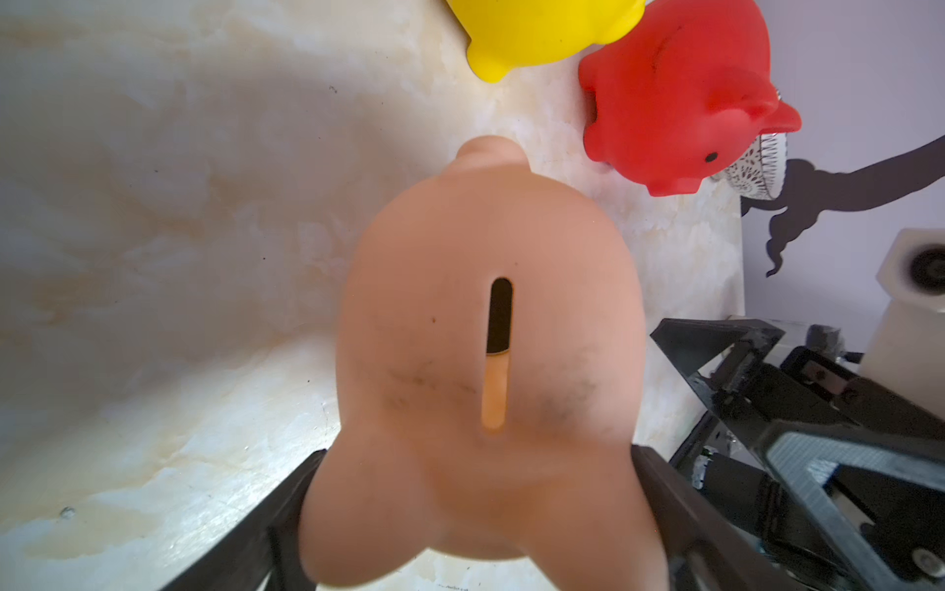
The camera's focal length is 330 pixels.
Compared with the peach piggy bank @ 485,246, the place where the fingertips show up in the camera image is lower.
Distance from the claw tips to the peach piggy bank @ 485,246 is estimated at 6.3 cm.
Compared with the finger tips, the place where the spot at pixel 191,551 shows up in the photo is lower.
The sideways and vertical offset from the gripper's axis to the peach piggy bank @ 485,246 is 0.2 cm to the right and 6.2 cm up.
